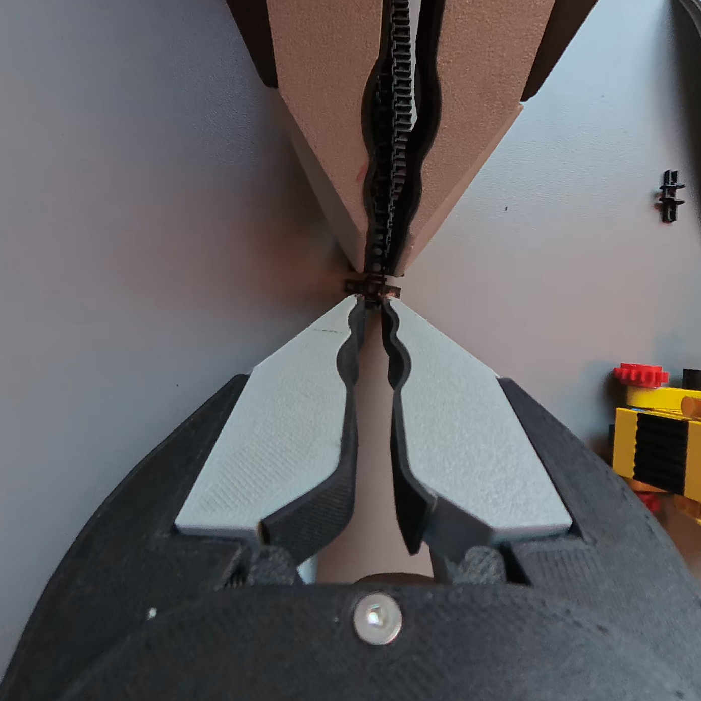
Prompt: Give the depth of pixel 81,276 relative to the camera. Answer in a sentence.
Response: In this image, the depth of pixel 81,276 is roughly 15.0 cm.

Prompt: Is pixel 188,381 or pixel 482,567 the nearer one? Answer in a sentence.
Response: Comparing how far pixel 188,381 and pixel 482,567 are from the camera, the nearer is pixel 482,567.

Prompt: What is the distance between the camera and pixel 619,138? Answer in a sentence.
Response: From where the picture was taken, pixel 619,138 is about 15.9 cm away.

Prompt: Estimate the camera's range to pixel 654,3. Answer in a sentence.
Response: The z-distance from the camera to pixel 654,3 is 15.7 cm.

Prompt: Say the depth of pixel 295,513. Answer in a sentence.
Response: The camera sees pixel 295,513 at a depth of 6.8 cm.

